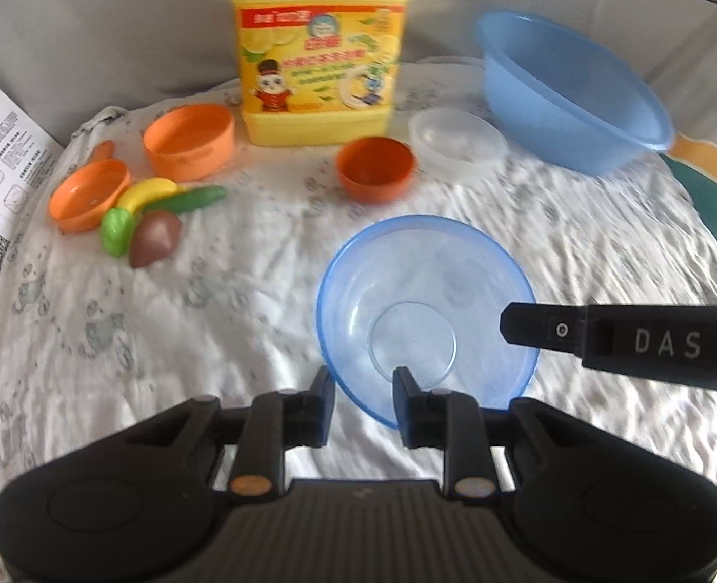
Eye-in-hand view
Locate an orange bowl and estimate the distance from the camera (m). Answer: (377, 167), 0.319 m
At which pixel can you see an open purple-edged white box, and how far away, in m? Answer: No open purple-edged white box visible
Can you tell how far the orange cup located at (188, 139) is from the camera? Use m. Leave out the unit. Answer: 0.344
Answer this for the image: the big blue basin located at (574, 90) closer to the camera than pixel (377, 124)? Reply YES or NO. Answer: NO
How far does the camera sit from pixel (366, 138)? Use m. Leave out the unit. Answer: 0.313
